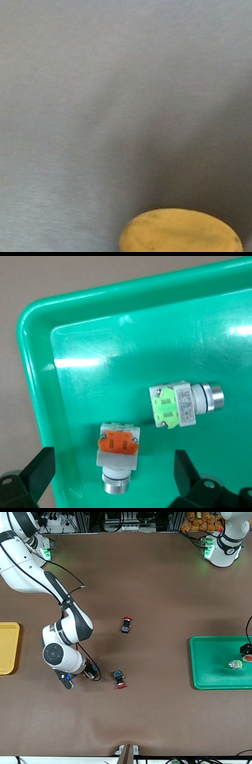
As for the yellow-capped button at (179, 246) and the spot at (55, 223), the farther away is the spot at (55, 223).
Given the spot at (149, 227) and the spot at (69, 220), the farther one from the lens is the spot at (69, 220).
The spot at (215, 141) lies at roughly 14.6 cm from the camera.
Seen from the camera, the spot at (225, 191) lies at a depth of 14.8 cm.
The spot at (215, 141) lies at a distance from the yellow-capped button at (179, 246) of about 4.3 cm.
The depth of the spot at (183, 75) is 14.4 cm.
A straight line from the spot at (183, 75) to the spot at (165, 185) would be 4.0 cm long.
